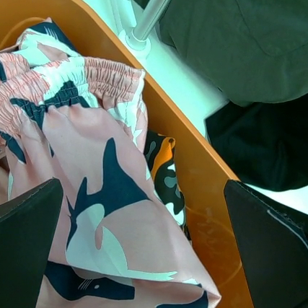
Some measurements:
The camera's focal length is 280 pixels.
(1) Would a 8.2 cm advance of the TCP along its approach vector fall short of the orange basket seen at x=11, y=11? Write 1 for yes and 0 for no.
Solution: 1
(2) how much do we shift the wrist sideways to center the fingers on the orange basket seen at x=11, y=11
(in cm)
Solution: 13.3 cm to the left
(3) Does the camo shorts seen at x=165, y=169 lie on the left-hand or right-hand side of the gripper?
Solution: right
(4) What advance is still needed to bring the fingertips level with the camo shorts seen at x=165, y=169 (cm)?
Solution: 7.0 cm
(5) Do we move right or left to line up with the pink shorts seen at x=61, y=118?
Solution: left
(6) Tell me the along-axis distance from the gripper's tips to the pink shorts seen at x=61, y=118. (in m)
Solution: 0.039 m
